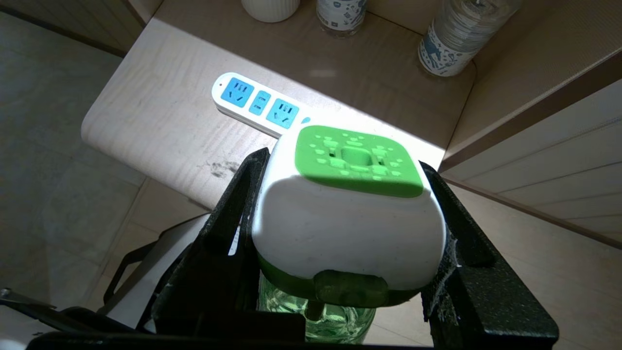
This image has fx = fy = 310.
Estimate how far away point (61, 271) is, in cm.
115.4
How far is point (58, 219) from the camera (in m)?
1.19
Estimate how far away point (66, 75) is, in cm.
128.6
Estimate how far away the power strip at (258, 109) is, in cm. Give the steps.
Actual span ≈ 5.6 cm
Opposite edges: (251, 125), (269, 87)
Apparent span = √((269 − 251)² + (125 − 87)²) = 42 px
Depth = focal length × actual span / apparent span = 310 × 5.6 / 42 = 41.3 cm
